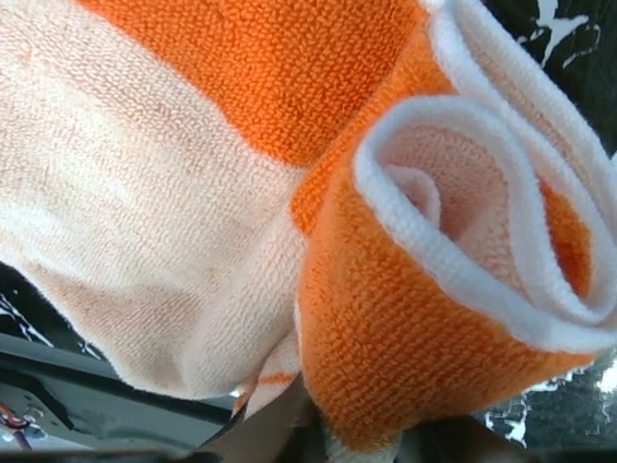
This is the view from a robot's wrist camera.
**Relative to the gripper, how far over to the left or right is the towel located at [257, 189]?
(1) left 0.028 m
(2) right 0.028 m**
1

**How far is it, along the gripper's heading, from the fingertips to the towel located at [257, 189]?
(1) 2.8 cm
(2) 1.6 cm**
1

